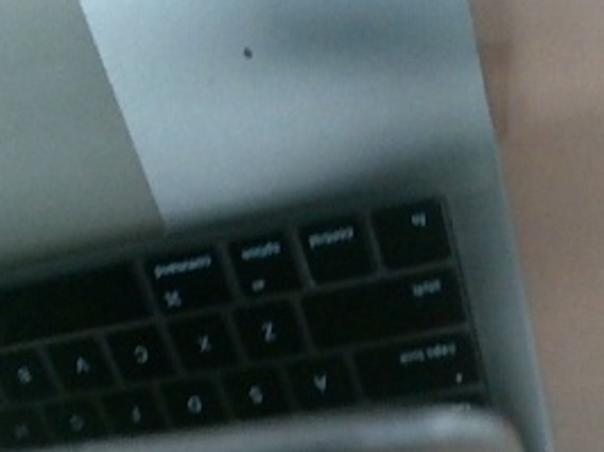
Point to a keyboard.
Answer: 82,367
